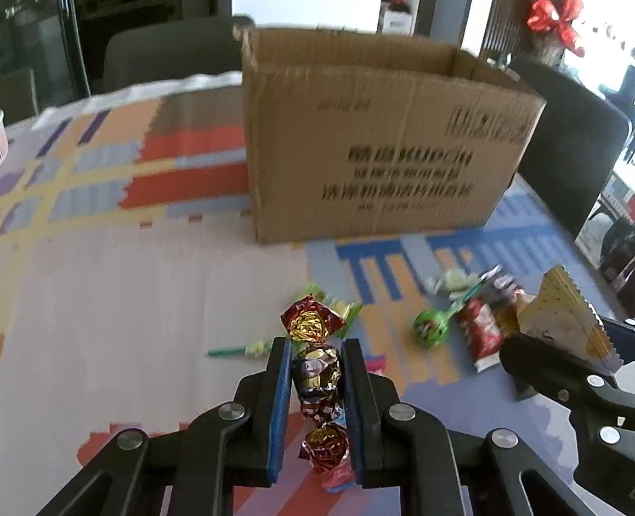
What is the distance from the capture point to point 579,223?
56.7 centimetres

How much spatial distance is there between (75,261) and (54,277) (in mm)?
27

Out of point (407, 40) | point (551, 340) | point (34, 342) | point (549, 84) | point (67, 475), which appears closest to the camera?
point (551, 340)

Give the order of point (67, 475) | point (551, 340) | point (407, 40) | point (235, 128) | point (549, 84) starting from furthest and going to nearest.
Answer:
point (549, 84), point (235, 128), point (407, 40), point (67, 475), point (551, 340)

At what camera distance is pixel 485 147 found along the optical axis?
235 millimetres

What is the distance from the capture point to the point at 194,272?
26.0 cm

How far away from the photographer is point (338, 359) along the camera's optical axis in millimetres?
110

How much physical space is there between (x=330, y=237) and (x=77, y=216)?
0.27 metres

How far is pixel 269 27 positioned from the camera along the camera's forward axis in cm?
26.0

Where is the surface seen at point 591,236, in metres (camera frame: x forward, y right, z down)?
(1.506, 1.625, -0.134)

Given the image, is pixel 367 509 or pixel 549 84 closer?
pixel 367 509

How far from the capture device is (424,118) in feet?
0.68

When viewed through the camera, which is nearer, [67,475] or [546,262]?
[67,475]

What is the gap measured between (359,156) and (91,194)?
302 millimetres

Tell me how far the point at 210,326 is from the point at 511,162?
0.28m

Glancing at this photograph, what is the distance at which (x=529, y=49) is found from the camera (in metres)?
1.89

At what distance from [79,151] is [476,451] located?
54.1 cm

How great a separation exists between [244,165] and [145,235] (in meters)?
0.14

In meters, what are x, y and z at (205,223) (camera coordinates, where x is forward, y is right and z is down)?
(0.298, -0.103, -0.032)

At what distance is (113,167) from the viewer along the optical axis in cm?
35.5

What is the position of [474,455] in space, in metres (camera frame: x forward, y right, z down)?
(0.061, 0.036, 0.045)

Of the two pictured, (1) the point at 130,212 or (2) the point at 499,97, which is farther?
(1) the point at 130,212

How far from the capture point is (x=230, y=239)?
285mm
